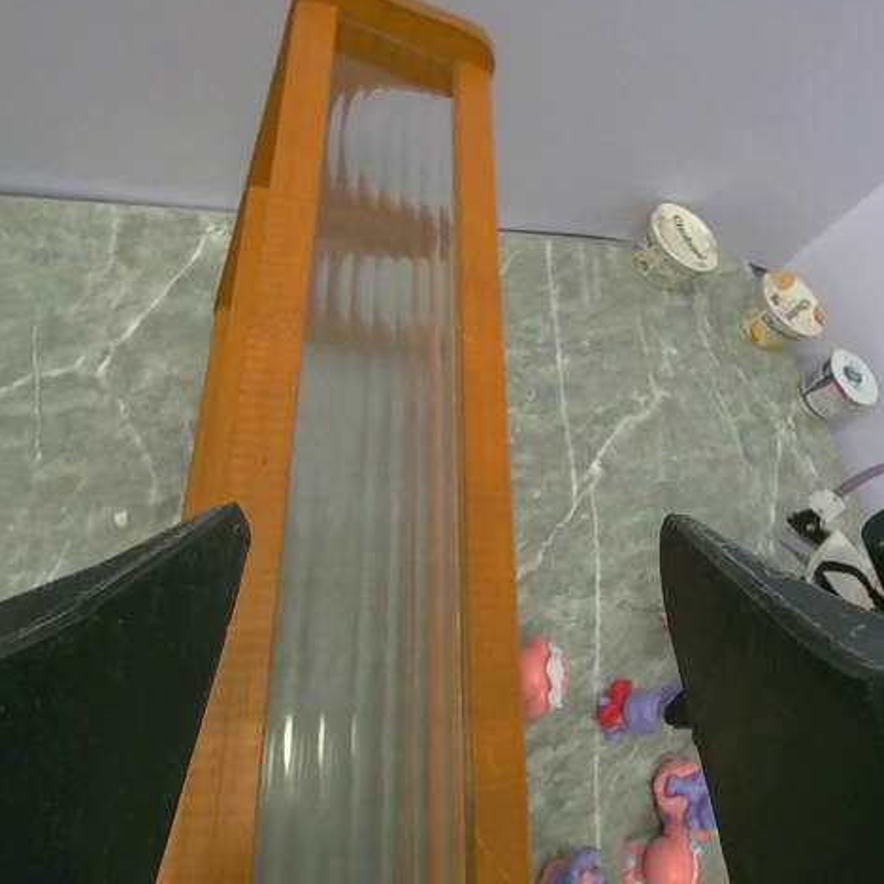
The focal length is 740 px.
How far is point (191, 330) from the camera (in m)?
0.583
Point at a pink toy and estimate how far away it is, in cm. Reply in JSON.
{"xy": [545, 668], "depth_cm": 52.4}
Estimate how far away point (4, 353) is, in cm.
51.3
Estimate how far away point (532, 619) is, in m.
0.603
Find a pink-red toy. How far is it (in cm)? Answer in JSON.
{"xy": [679, 807], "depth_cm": 55.7}
